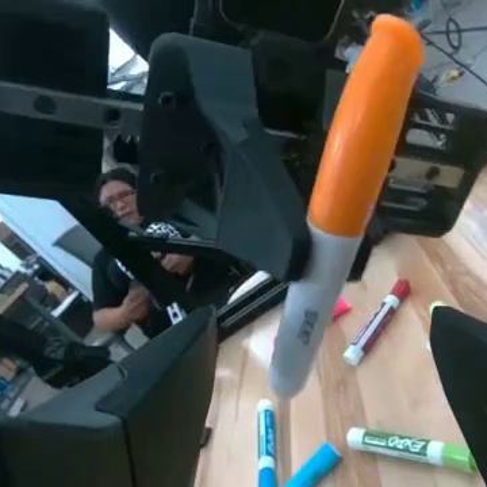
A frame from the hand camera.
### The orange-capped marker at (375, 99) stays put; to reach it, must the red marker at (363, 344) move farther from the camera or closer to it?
closer

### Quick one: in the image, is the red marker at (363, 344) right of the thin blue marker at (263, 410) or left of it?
right

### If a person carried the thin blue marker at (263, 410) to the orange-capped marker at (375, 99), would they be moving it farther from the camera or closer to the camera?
closer

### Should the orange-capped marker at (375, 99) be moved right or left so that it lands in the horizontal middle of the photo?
left

